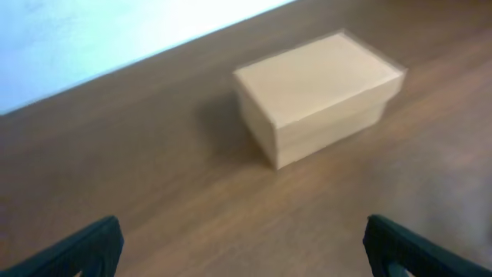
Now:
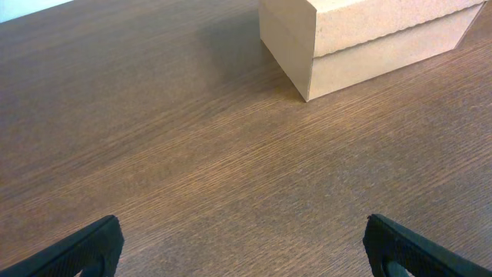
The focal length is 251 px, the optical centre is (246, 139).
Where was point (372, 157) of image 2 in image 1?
[321, 210]
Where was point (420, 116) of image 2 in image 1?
[352, 177]
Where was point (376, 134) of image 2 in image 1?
[323, 192]
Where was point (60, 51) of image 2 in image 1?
[84, 130]
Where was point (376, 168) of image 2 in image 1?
[323, 218]
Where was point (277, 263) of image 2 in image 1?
out of view
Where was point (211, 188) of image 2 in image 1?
[214, 239]
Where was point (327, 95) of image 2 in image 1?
[290, 163]
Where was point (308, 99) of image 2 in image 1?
[278, 168]
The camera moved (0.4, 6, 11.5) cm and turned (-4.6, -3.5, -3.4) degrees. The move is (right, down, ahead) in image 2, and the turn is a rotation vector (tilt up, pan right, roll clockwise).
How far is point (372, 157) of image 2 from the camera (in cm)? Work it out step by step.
In image 1: (321, 210)
Lens distortion: small
Without the rotation = (321, 210) rotated by (4.6, 3.5, 3.4) degrees = (333, 195)
Shift in x = 333 - 372 = -39 px
Pixels from centre = 333 - 246 = 87 px
Depth = (focal length · move right - pixels from centre · move ahead) / shift = (251 · 0.4 - 87 · 11.5) / (-39) = (100.4 - 1000.5) / (-39) = -900.1 / (-39) = 23.1 cm
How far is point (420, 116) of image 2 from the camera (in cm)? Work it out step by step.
In image 1: (352, 177)
Lens distortion: small
Without the rotation = (352, 177) rotated by (4.6, 3.5, 3.4) degrees = (367, 164)
Shift in x = 367 - 420 = -53 px
Pixels from centre = 367 - 246 = 121 px
Depth = (focal length · move right - pixels from centre · move ahead) / shift = (251 · 0.4 - 121 · 11.5) / (-53) = (100.4 - 1391.5) / (-53) = -1291.1 / (-53) = 24.4 cm
